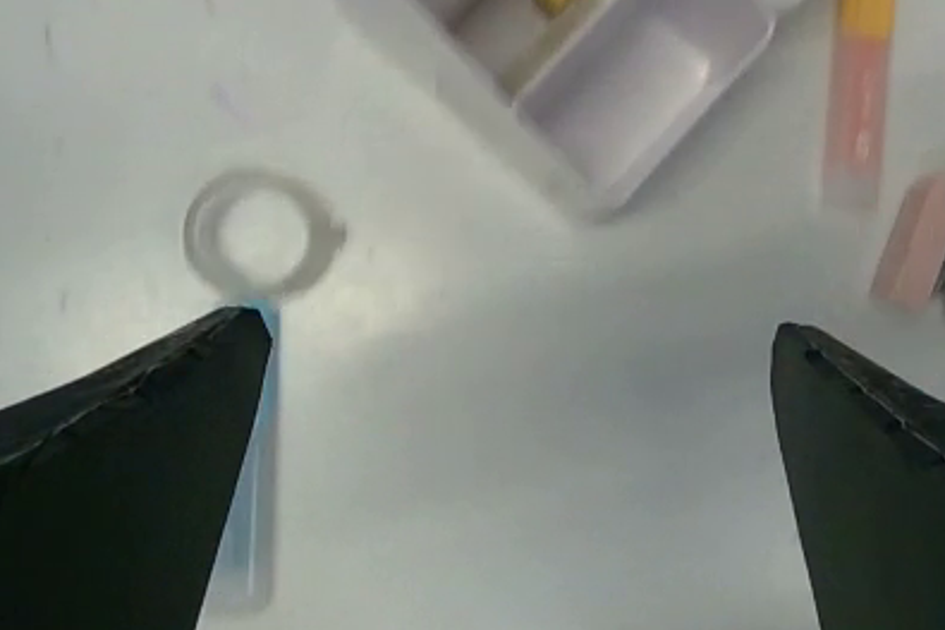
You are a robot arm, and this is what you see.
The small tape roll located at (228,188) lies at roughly 37.1 cm from the camera.
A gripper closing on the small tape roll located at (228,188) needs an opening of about 5.8 cm.
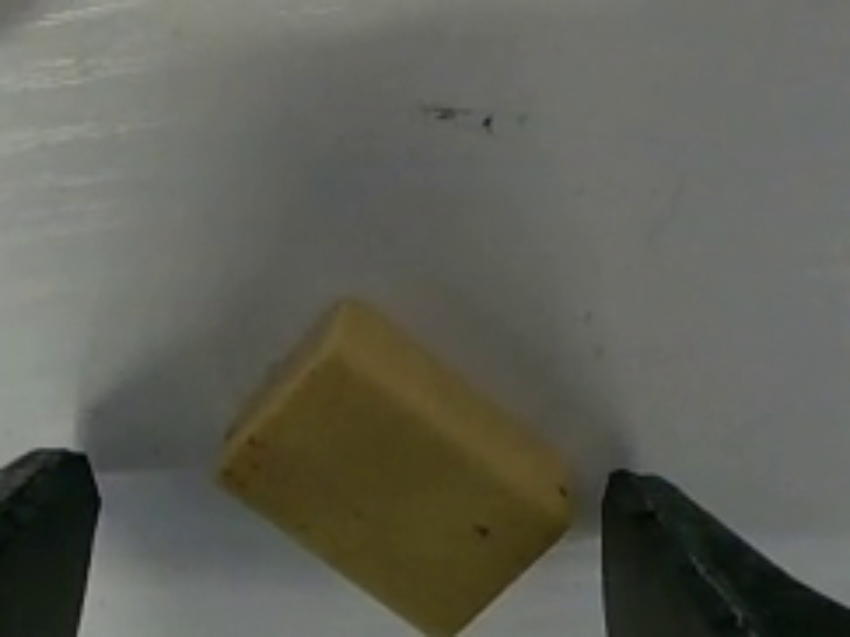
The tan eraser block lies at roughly 13.9 cm from the camera.
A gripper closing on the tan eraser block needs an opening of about 3.3 cm.
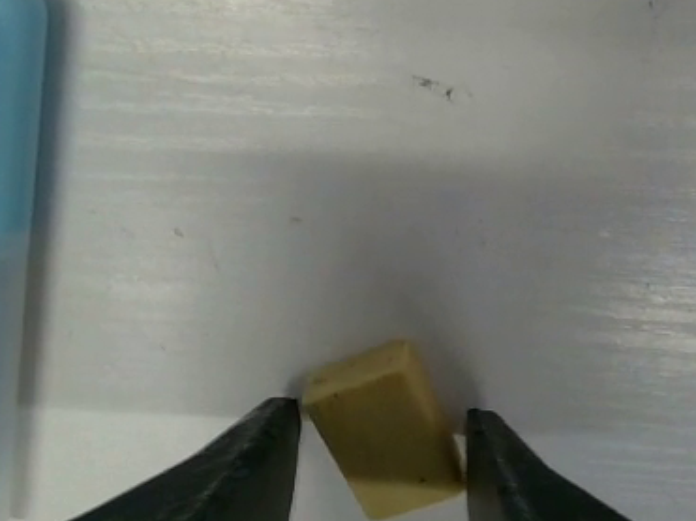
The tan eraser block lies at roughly 14.1 cm from the camera.
